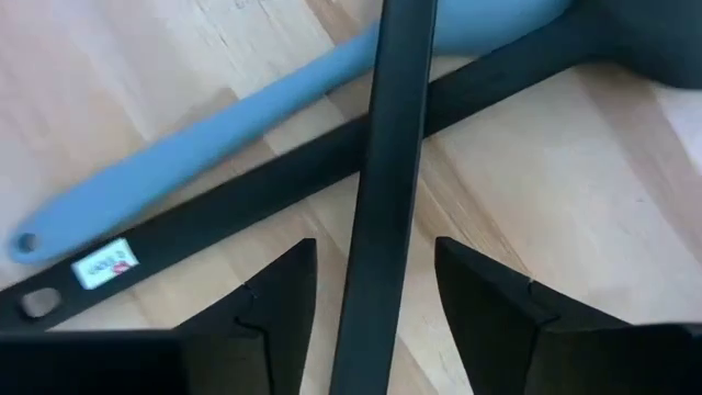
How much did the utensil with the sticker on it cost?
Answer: Can't tell from the photo.
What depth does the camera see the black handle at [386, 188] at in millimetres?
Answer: 120 mm.
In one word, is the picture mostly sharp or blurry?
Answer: Blurry
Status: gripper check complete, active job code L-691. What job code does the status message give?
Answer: L-691
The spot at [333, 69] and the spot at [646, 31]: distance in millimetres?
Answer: 101 mm.
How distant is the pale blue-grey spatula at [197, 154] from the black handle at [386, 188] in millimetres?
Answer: 74 mm.
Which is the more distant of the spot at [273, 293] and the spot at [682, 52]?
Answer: The spot at [682, 52].
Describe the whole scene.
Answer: Several long-handled utensils, one blue and the others black, lie crossed over a light wooden surface. One black handle has a small white sticker near its end, and another long black piece runs up the middle of the view. The black jaws of a gripper reach in from the bottom on either side.
